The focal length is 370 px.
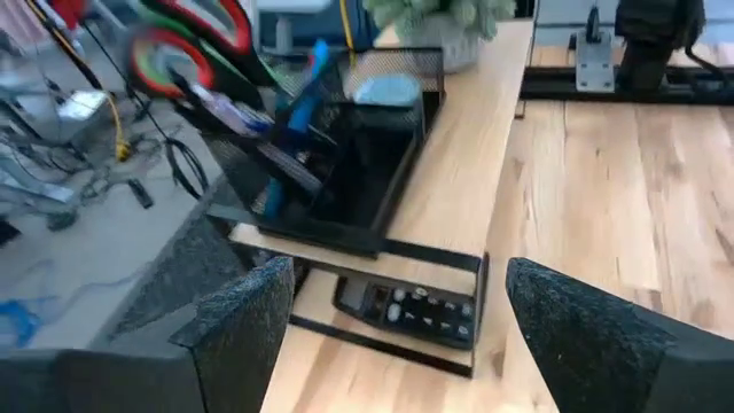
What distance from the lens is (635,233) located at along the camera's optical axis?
0.403 metres

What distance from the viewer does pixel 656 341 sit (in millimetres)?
60

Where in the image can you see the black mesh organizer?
(343, 172)

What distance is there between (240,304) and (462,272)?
0.185m

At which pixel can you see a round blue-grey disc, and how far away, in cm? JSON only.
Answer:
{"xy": [384, 88], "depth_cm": 33.6}

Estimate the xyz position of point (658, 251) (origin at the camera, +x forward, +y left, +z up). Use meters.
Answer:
(0.384, -0.302, -0.043)

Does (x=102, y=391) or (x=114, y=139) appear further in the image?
(x=114, y=139)

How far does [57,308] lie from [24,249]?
51.4 centimetres

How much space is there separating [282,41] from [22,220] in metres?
1.630

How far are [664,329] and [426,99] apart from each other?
1.099 feet

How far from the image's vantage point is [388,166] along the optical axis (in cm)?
30.8

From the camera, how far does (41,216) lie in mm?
1834

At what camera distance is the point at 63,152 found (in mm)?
2189

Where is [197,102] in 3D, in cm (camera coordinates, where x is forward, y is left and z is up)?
(20.3, 9.5, 5.9)

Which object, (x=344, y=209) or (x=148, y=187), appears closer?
(x=344, y=209)

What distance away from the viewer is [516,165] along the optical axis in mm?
504

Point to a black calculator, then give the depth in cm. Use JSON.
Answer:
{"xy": [408, 310], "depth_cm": 36.1}

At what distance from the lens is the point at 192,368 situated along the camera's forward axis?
0.189ft

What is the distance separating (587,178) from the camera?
0.468 metres

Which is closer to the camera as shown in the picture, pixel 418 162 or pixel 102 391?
pixel 102 391
